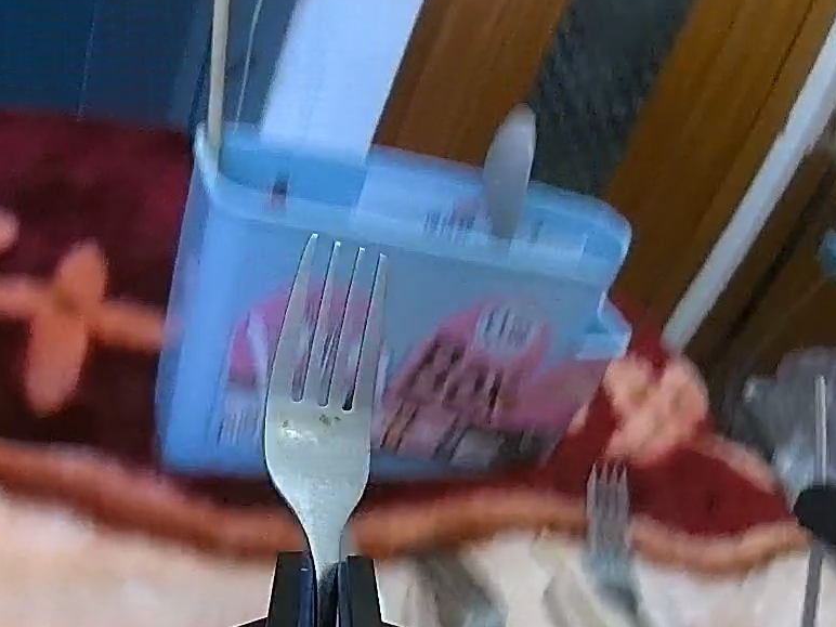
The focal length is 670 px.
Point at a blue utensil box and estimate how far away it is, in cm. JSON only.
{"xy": [498, 335], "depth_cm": 23.5}
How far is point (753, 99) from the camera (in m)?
1.175
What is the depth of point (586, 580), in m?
0.259
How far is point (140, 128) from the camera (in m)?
0.452
